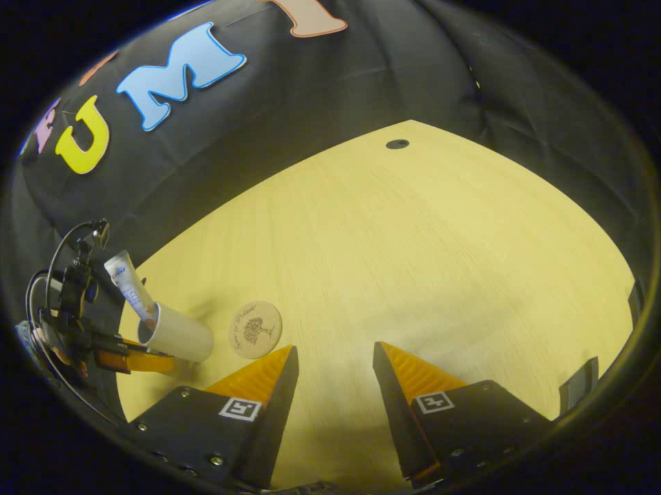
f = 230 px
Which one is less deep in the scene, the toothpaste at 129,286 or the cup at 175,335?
the toothpaste

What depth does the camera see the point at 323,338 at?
9 in

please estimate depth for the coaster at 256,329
11 in

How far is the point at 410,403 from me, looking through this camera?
3 in

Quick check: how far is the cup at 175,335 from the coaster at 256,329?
5 in

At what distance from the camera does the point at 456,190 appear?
12 in

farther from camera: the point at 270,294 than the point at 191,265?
no

